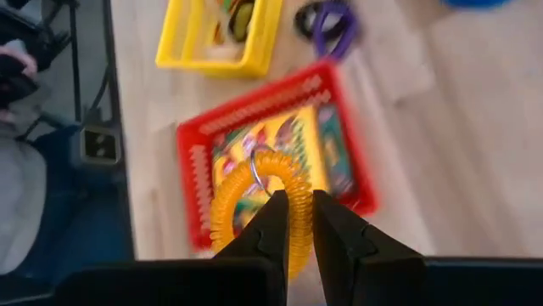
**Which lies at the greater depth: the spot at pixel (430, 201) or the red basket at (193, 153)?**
red basket at (193, 153)

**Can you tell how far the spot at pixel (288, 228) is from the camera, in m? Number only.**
0.078

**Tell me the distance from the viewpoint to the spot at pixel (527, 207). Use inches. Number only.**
7.2

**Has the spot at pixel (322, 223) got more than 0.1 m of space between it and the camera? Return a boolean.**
false

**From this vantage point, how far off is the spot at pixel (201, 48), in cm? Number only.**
31.8

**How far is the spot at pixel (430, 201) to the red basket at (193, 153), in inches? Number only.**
8.0

